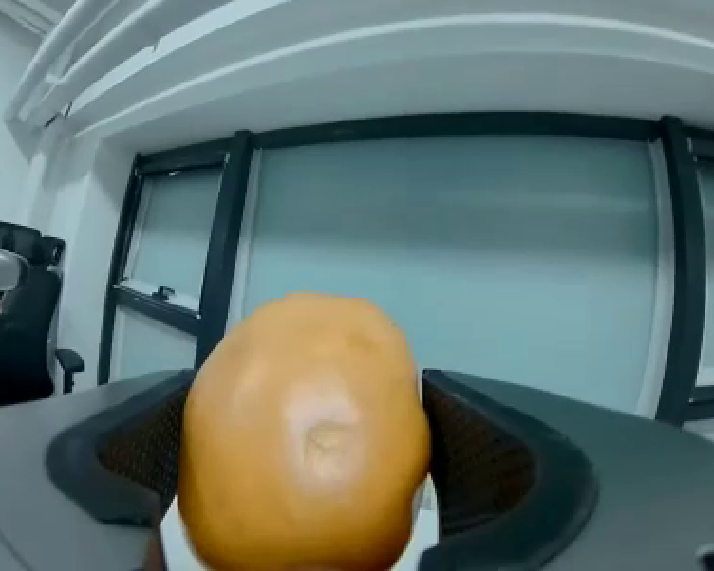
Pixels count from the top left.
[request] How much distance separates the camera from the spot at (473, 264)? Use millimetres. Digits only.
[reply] 956
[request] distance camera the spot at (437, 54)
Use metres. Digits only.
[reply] 0.63
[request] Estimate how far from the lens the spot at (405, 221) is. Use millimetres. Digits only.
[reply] 1023
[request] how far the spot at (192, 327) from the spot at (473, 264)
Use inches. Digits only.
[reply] 48
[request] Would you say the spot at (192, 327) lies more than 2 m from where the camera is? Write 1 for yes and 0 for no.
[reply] 0
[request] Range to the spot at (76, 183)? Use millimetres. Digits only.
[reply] 1234
